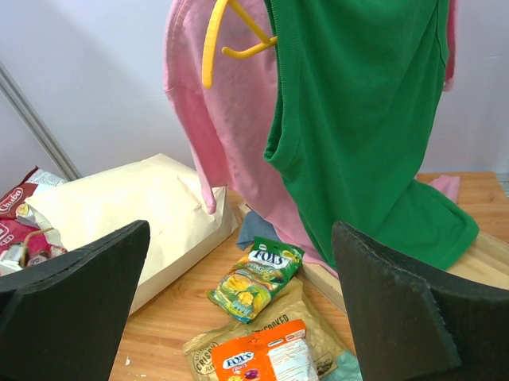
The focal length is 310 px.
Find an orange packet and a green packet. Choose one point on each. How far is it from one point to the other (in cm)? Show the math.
Orange packet: at (271, 355), depth: about 40.3 cm
Green packet: at (262, 271), depth: about 52.5 cm
Gap across the image: about 7.8 cm
Depth gap = 52.5 - 40.3 = 12.2 cm
Distance = sqrt(gap across the image^2 + depth gap^2) = sqrt(7.8^2 + 12.2^2) = 14.5 cm
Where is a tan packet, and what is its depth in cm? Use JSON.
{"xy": [290, 305], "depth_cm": 46.9}
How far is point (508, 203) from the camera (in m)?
0.567
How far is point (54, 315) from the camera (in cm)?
7.9
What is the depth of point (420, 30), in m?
0.345
